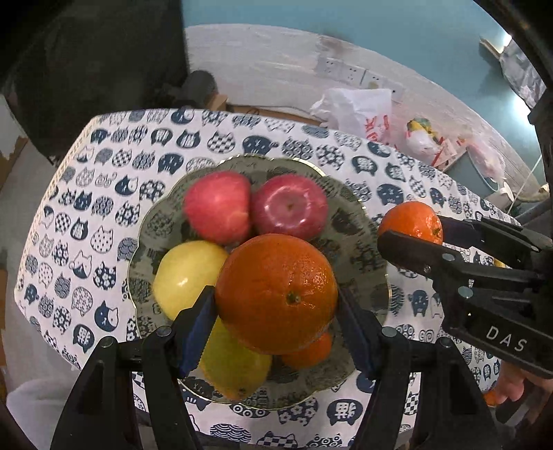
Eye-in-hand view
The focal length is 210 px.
Question: Quick one: depth of the scalloped dark-patterned plate at (363, 222)? Roughly is fine.
Answer: 0.20m.

Question: whether pixel (305, 125) is farther from the viewer than the large round orange at (277, 294)
Write 1 for yes and 0 for no.
Answer: 1

Question: i need the depth for pixel (437, 233)
Roughly is fine.
Answer: Roughly 0.11m.

Question: Need the closer of pixel (326, 412) and pixel (264, 71) to the camera.
Answer: Going with pixel (326, 412).

Question: What depth would a depth sensor at the camera report for pixel (374, 217)? Roughly is fine.
Answer: I'd estimate 0.24m.

Question: How far away does pixel (297, 388) sit from the point where this was shot? Roughly is fine.
Answer: Close to 0.16m.

Question: Tell me the distance from the camera to pixel (171, 266). Roughly is fine.
Answer: Depth: 0.16m.

Question: Taking depth into account, what's the distance between the large round orange at (277, 294) and the scalloped dark-patterned plate at (363, 222)? Roughly is fine.
Answer: About 0.15m.

